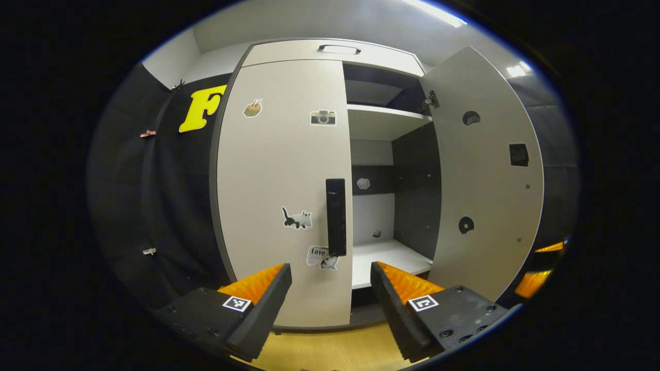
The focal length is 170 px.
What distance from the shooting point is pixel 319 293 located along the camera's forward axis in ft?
0.983

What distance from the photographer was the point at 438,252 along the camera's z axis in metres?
0.336

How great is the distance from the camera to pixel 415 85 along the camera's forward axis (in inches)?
14.03

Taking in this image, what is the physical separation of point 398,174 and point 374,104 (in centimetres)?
33.4

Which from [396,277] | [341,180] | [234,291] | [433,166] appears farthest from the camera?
[433,166]

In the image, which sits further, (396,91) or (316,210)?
(396,91)

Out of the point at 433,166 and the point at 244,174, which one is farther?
the point at 433,166

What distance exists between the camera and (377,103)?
1.821ft

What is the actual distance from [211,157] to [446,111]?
514mm

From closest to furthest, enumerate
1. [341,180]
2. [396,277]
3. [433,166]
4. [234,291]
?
1. [234,291]
2. [396,277]
3. [341,180]
4. [433,166]

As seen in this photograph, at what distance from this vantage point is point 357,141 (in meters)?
0.612

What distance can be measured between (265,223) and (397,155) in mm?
532

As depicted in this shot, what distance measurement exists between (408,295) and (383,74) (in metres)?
0.535

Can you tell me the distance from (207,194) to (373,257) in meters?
0.740

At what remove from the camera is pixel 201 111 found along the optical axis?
0.560m

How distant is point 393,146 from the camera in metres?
0.605

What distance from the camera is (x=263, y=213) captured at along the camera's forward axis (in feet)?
0.911

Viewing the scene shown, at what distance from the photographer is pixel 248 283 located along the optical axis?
0.096m

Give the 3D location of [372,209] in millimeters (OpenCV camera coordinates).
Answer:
(169, 97, 632)

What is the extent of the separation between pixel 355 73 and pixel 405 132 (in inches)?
10.44

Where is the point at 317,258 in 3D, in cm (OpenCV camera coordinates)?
(-2.2, 15.5, 29.3)

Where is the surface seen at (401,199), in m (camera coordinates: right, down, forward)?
(0.274, 0.046, 0.578)

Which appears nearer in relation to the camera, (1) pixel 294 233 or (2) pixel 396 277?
(2) pixel 396 277
